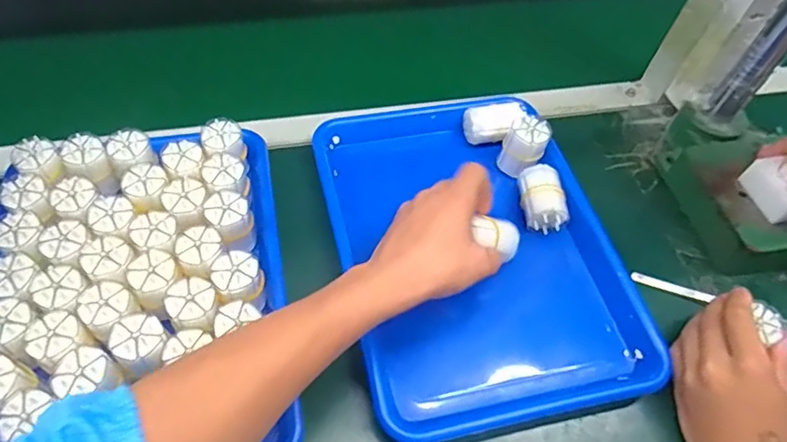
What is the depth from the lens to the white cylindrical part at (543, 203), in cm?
54.1
